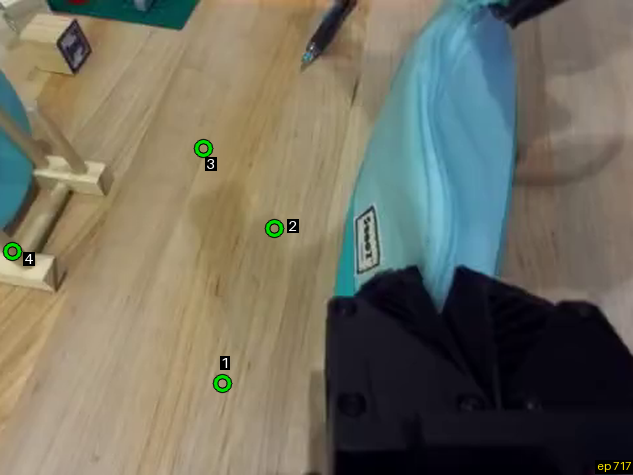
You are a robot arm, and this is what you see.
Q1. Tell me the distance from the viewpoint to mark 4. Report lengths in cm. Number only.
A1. 24.8

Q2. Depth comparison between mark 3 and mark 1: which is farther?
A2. mark 3

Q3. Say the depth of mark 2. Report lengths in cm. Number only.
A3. 29.1

